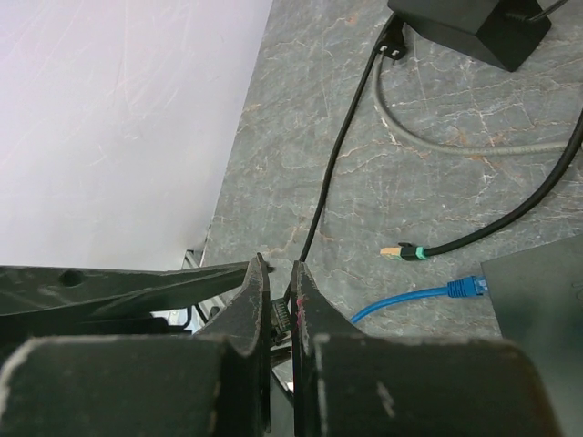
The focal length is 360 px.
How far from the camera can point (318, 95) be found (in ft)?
1.52

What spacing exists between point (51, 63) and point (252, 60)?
344 millimetres

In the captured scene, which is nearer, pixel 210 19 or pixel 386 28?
pixel 386 28

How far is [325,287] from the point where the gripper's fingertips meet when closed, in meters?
0.25

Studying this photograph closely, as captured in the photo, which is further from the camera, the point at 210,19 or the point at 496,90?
the point at 210,19

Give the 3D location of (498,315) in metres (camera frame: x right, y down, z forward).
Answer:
(0.130, 0.060, 0.219)

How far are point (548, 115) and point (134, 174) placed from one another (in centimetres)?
64.8

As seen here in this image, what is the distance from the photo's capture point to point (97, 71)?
600mm

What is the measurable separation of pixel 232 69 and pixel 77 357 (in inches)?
29.54

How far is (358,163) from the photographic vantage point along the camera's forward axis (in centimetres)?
38.0

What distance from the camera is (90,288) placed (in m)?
0.15

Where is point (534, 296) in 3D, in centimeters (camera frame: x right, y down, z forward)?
(14.2, 4.5, 20.4)

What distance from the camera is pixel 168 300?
0.539 feet

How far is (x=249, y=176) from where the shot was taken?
0.59 metres

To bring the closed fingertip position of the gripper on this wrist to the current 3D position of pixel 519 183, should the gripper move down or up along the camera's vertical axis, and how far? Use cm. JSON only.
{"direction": "up", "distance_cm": 4.6}

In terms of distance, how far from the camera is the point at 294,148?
1.603ft

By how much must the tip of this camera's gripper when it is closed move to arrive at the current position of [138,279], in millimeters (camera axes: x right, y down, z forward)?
(-63, 5, 4)

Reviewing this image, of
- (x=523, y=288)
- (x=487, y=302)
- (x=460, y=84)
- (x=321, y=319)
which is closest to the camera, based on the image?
(x=321, y=319)

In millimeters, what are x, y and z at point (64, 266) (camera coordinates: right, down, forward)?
(-427, 89, 667)

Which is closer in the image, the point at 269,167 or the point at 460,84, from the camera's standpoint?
the point at 460,84

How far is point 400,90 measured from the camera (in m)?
0.35

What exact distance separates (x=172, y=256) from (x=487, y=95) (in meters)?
0.67

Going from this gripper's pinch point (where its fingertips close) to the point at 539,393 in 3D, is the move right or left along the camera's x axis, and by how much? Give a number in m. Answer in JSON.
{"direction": "right", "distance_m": 0.024}

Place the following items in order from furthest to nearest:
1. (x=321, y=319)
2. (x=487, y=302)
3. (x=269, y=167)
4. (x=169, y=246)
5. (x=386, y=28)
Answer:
(x=169, y=246) → (x=269, y=167) → (x=386, y=28) → (x=487, y=302) → (x=321, y=319)

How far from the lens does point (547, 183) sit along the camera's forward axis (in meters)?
0.22

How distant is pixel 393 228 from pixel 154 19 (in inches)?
22.35

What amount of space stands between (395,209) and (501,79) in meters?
0.13
